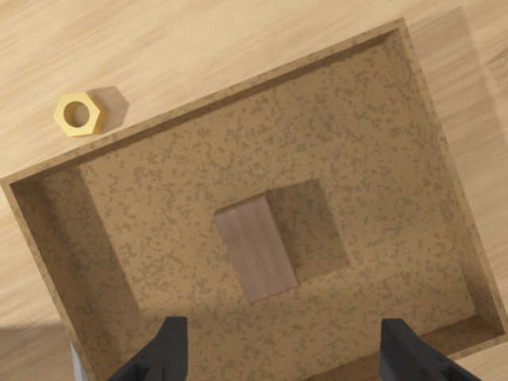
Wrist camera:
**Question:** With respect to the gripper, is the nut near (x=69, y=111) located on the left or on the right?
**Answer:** Left.

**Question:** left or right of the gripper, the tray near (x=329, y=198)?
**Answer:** right

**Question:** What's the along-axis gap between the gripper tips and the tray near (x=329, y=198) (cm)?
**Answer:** Roughly 12.4 cm.

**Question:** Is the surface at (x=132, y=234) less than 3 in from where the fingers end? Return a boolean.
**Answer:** False

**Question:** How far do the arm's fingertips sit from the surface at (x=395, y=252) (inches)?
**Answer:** About 5.9 in from the surface at (x=395, y=252).

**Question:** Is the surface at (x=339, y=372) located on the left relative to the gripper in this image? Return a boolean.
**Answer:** False

